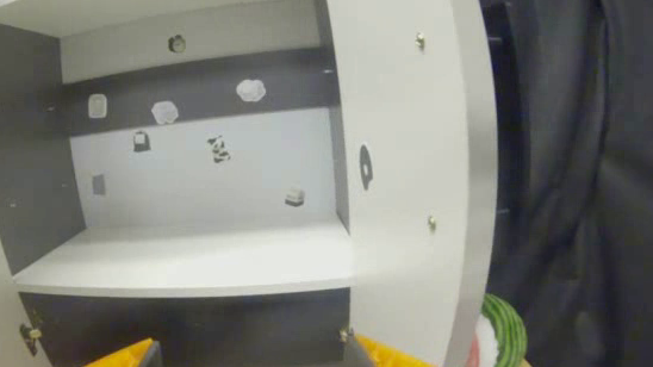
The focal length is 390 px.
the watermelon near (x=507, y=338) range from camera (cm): 59.2
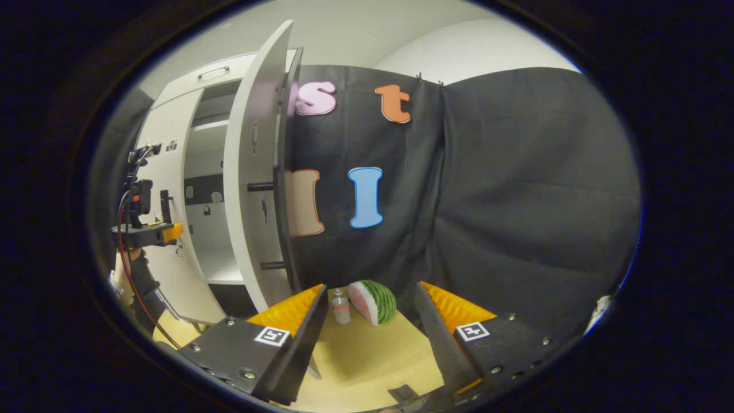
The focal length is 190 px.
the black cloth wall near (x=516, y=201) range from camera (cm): 49.9
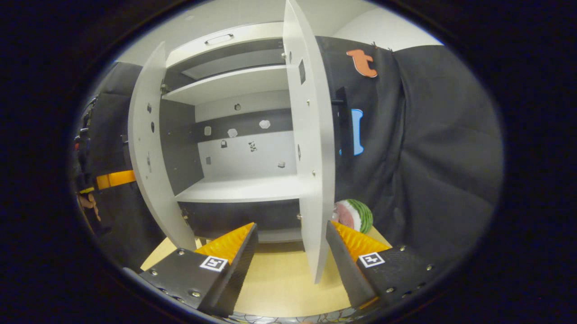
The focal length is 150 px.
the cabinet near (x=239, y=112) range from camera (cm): 58.2
